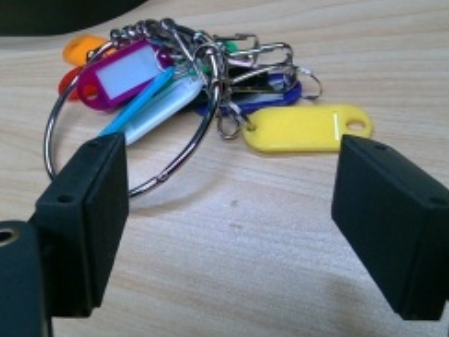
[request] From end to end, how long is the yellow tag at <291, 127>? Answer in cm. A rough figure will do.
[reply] 5
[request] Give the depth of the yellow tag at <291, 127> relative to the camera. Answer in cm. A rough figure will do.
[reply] 15
